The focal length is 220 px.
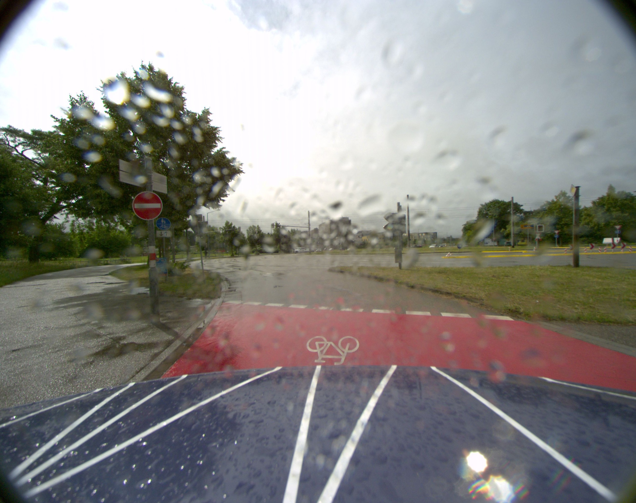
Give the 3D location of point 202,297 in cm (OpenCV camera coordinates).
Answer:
(-403, 148, 771)

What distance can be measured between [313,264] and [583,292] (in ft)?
54.6

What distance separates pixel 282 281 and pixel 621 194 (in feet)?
238

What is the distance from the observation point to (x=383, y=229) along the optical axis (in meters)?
10.6

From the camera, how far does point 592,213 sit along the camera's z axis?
155 feet

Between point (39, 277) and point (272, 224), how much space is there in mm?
32894

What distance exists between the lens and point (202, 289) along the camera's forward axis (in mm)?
8985

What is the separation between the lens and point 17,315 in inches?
235

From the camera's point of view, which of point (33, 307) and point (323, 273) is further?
point (323, 273)

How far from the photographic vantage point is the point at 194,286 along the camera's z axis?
33.0 feet

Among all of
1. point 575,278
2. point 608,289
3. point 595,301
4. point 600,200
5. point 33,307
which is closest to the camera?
point 595,301

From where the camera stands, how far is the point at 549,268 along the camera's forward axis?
33.9 ft

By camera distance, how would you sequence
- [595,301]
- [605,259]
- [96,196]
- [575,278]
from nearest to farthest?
[595,301], [575,278], [96,196], [605,259]

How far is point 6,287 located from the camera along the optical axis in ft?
35.9

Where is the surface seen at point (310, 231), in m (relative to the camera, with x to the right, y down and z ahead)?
(-1.81, -4.50, 45.55)

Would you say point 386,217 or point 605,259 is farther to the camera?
point 605,259

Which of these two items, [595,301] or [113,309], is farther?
[113,309]

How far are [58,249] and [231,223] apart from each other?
39.3 metres

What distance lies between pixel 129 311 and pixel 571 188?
17.9 meters

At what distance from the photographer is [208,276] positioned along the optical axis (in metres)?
13.4

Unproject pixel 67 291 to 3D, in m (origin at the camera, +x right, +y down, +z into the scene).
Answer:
(-11.06, 1.63, 9.82)

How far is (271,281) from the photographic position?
11121 mm

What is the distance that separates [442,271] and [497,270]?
256cm
